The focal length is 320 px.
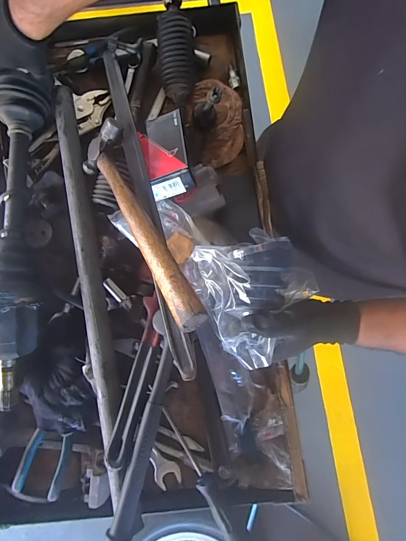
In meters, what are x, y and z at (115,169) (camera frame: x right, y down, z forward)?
(-0.125, -0.143, 0.431)

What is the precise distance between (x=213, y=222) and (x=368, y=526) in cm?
155.8

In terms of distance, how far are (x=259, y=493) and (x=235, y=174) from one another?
18.96 inches

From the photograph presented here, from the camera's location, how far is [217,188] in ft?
1.575

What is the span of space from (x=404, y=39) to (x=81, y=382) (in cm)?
50.4

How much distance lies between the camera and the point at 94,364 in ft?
1.441

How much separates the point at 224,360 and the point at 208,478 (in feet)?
0.513

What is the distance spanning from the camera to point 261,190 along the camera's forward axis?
1.648ft

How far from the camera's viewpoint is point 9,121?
470 mm

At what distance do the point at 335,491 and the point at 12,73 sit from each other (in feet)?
6.019

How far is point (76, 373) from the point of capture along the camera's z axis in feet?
1.526

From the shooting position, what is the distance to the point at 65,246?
53.3 cm

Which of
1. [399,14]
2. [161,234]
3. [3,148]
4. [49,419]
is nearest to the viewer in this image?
[399,14]

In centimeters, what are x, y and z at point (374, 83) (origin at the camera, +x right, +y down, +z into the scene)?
(11.5, -12.7, 21.6)

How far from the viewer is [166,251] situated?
349mm

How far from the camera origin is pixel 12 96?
455 mm

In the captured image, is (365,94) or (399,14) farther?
(365,94)

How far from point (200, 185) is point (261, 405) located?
1.125 ft

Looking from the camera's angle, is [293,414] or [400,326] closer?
[400,326]

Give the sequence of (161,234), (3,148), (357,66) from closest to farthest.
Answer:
(357,66) < (161,234) < (3,148)

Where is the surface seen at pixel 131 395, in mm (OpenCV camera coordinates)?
(-98, 166, 434)

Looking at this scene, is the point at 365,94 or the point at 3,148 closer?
the point at 365,94

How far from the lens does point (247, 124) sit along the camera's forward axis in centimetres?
52.1
